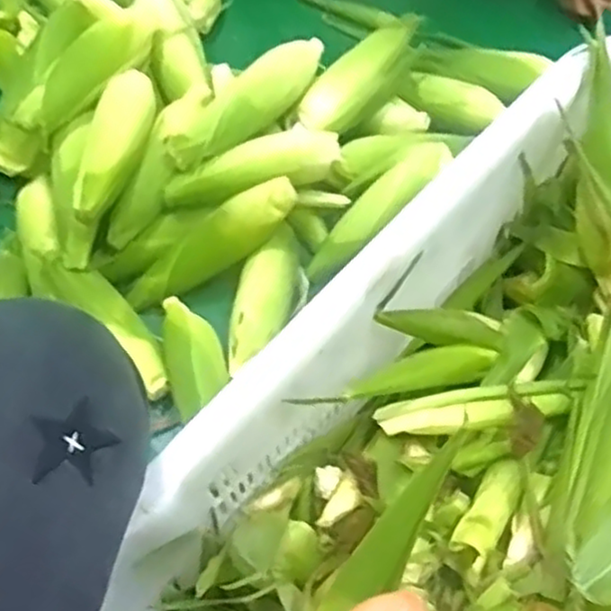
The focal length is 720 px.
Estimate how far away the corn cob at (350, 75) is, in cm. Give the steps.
Edge pixels: (419, 19), (310, 129)
True span ≈ 20.6 cm
Span in the image = √((419 − 310)² + (129 − 19)²) = 155 px
Distance = focal length × true span ÷ span in the image = 720 × 20.6 ÷ 155 = 95.7 cm
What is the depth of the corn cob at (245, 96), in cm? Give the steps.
Edge pixels: (175, 163), (322, 45)
True span ≈ 23.5 cm
Span in the image = √((322 − 175)² + (163 − 45)²) = 189 px
Distance = focal length × true span ÷ span in the image = 720 × 23.5 ÷ 189 = 89.5 cm
